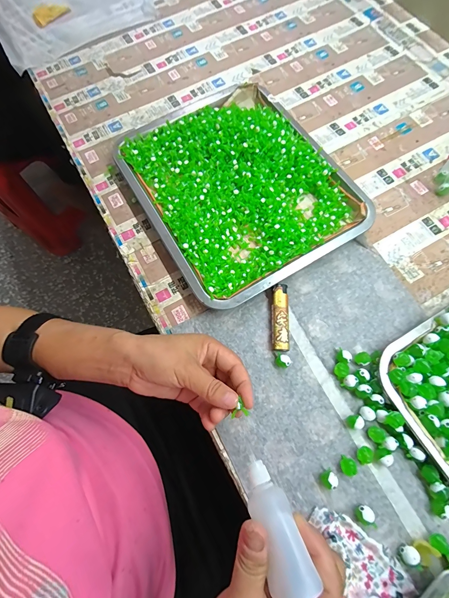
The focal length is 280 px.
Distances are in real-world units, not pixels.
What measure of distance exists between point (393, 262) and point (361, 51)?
0.41m

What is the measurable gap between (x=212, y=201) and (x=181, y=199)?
0.140 feet

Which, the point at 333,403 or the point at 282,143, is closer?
the point at 333,403

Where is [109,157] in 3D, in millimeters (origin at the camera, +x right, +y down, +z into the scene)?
(-174, -216, 423)

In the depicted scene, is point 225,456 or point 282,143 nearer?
point 225,456

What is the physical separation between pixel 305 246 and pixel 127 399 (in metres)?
0.33

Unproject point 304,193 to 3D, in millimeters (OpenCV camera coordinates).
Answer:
(112, -148, 389)

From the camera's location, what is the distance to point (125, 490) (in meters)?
0.30

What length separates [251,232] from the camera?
0.37 meters

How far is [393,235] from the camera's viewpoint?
14.66 inches

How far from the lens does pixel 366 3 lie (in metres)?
0.52

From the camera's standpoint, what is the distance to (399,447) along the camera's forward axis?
28.8 cm

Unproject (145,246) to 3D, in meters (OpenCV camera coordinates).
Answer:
(-0.106, -0.071, 0.373)

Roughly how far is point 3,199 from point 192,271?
0.96 metres

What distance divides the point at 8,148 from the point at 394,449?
3.702 ft

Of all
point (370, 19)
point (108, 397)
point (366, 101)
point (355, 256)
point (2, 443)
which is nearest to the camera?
point (2, 443)

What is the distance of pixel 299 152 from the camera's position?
38.4cm

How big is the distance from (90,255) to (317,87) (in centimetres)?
99.8

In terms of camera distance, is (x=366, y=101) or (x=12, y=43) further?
(x=12, y=43)

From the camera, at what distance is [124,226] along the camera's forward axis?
387 mm

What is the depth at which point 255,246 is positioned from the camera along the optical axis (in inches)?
14.37

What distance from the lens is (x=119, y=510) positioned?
28.6cm

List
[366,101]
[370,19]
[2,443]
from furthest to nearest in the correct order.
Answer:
[370,19]
[366,101]
[2,443]
